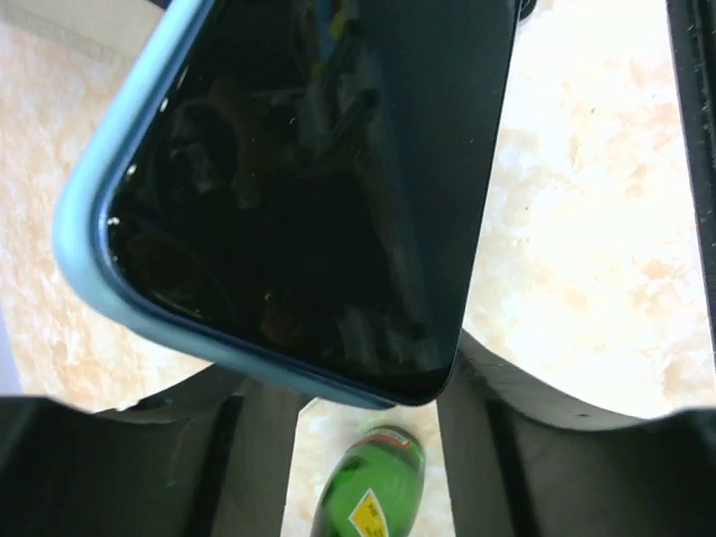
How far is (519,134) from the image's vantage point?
1.031ft

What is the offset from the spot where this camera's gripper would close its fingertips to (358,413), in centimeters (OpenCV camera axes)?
(-0.5, 10.8, 23.5)

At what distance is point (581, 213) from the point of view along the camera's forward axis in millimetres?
308

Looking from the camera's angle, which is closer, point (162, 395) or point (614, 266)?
point (162, 395)

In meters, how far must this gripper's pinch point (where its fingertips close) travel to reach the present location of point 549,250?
0.218

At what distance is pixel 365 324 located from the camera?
0.238 ft

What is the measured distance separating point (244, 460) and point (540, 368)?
0.297 m

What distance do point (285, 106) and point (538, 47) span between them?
0.303m

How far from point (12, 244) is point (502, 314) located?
1.787ft

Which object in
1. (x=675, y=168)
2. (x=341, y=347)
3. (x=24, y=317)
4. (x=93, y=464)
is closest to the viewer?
(x=93, y=464)

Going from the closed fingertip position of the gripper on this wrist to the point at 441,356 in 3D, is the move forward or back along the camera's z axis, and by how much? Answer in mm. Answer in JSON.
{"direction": "back", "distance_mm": 64}

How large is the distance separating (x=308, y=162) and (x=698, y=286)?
0.325 m

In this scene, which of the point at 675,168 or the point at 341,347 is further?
the point at 675,168

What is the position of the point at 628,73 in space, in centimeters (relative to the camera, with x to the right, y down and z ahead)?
(17.6, -13.1, 28.8)

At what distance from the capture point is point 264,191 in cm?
6.2

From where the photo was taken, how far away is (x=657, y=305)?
0.985 ft

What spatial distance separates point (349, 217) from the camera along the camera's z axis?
7.2cm

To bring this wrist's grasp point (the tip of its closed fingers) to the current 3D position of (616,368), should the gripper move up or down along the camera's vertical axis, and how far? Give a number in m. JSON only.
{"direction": "down", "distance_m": 0.053}

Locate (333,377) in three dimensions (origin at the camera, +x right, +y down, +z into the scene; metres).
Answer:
(-0.005, 0.017, 0.068)

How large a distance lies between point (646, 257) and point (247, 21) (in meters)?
0.319

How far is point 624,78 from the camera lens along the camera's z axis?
11.38 inches

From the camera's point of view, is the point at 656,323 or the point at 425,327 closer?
the point at 425,327

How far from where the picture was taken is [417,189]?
8.3 cm

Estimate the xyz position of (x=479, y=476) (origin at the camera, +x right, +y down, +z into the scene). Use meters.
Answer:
(0.022, 0.040, 0.084)

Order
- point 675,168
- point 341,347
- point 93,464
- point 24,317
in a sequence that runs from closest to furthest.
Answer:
1. point 93,464
2. point 341,347
3. point 675,168
4. point 24,317

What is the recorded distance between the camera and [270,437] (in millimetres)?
100
